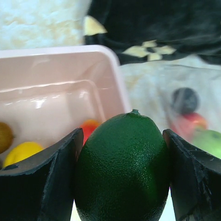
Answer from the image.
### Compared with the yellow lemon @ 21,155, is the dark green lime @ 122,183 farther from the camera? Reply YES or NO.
NO

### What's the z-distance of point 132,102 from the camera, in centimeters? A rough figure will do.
44

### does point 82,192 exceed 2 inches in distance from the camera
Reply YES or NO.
YES

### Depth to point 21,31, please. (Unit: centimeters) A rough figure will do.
40

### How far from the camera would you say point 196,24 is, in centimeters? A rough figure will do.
39

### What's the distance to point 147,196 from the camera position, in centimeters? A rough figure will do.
9

